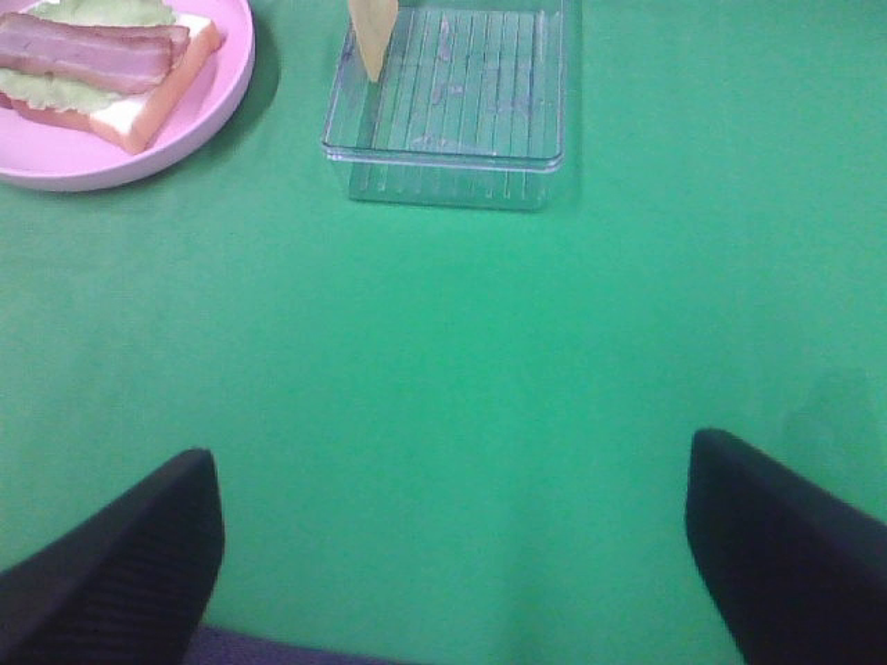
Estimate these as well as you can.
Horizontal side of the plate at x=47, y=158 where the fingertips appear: right
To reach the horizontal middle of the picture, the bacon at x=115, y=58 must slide right.
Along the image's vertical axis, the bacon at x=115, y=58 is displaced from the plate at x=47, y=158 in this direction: up.
